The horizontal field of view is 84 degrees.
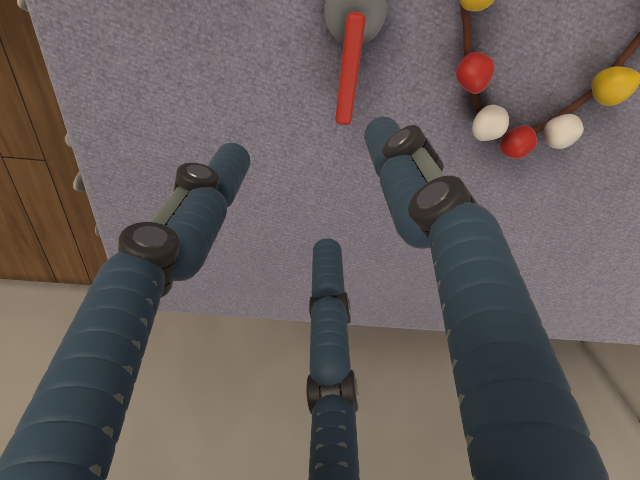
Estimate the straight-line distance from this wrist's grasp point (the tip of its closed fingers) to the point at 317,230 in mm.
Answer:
216

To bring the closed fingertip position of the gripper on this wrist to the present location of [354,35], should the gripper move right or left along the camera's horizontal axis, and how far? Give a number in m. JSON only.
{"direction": "right", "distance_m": 0.027}

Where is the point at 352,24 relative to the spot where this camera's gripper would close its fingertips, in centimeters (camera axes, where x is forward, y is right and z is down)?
(7.7, 2.5, -12.6)

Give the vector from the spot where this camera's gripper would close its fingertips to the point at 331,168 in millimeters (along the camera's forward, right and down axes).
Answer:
(175, 14, -48)

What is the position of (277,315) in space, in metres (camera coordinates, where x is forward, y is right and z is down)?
(0.458, -0.054, 0.096)

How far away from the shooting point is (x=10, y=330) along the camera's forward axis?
3.950 feet

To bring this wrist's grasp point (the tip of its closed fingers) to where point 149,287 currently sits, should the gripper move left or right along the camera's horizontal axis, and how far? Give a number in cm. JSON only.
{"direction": "left", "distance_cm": 3.8}

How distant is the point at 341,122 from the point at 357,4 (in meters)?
0.079

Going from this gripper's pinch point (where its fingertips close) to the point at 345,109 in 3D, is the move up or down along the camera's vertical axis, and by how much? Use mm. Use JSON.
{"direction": "up", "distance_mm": 80}

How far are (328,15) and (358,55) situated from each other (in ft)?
0.116

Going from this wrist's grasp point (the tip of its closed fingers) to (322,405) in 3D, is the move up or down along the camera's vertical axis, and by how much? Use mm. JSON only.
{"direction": "down", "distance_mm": 78}

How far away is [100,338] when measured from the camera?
0.231 ft

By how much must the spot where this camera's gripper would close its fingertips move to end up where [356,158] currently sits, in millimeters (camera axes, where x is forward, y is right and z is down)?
(169, 37, -56)

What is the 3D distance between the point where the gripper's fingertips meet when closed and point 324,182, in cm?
18.7

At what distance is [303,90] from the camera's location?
301mm

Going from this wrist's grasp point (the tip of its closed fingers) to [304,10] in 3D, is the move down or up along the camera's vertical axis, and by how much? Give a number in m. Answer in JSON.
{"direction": "up", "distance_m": 0.152}

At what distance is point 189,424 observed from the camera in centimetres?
100.6

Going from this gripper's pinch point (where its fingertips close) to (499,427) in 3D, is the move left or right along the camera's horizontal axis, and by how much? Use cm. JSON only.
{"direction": "right", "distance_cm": 2.6}

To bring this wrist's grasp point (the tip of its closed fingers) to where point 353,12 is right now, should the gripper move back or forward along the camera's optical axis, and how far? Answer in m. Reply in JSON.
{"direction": "forward", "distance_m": 0.075}
